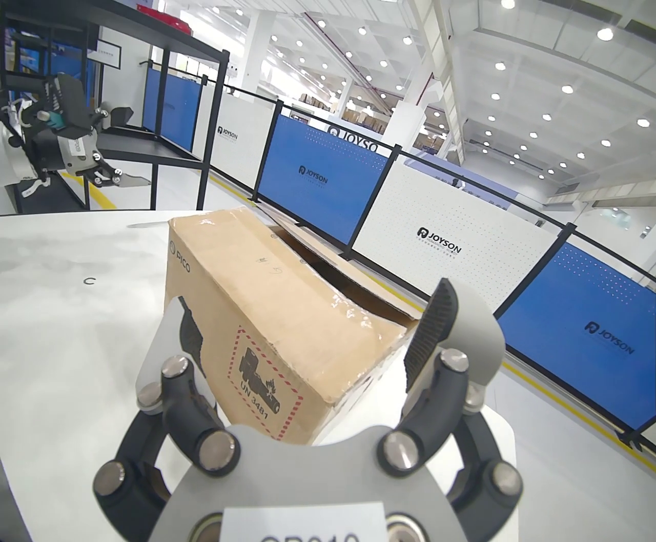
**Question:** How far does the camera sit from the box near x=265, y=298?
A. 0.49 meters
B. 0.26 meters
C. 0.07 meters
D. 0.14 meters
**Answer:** B

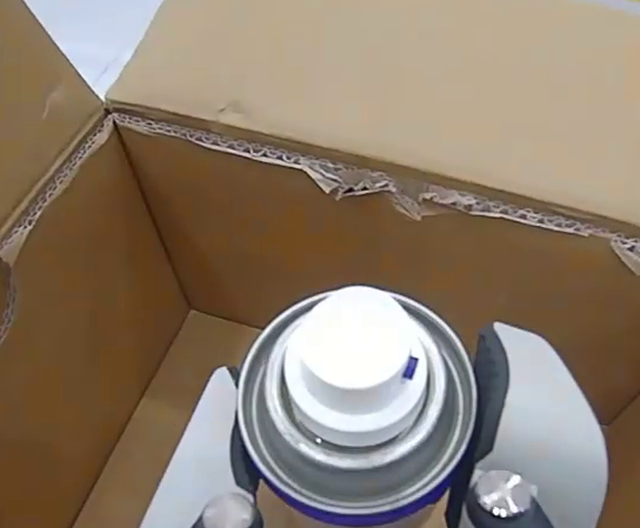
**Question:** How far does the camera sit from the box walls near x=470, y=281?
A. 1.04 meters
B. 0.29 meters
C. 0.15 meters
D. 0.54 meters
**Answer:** B

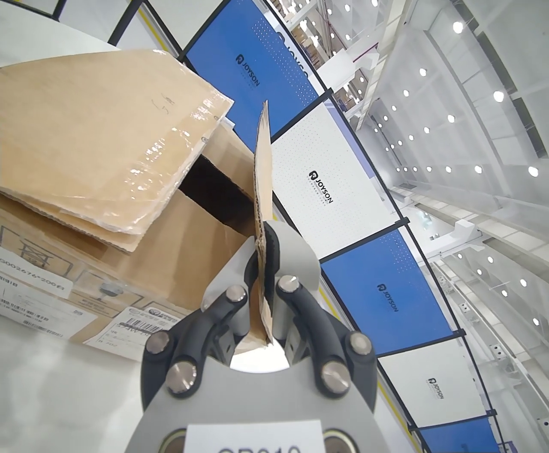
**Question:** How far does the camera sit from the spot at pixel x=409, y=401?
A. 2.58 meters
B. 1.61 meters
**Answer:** A

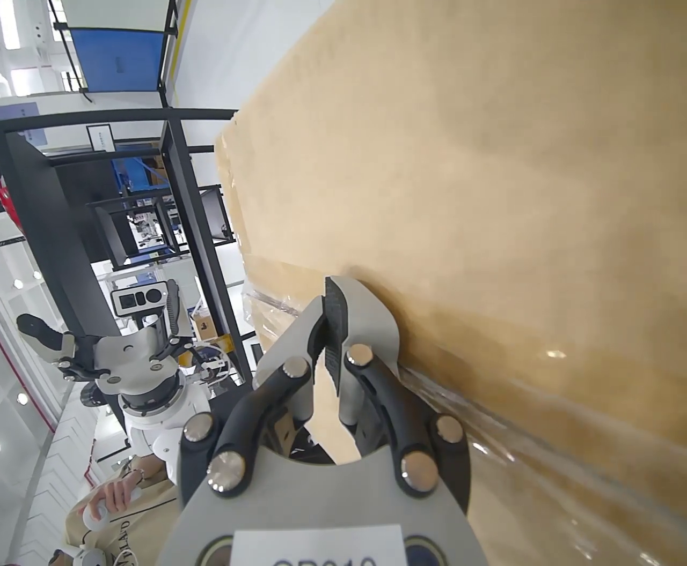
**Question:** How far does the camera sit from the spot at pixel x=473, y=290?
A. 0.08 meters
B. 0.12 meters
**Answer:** A

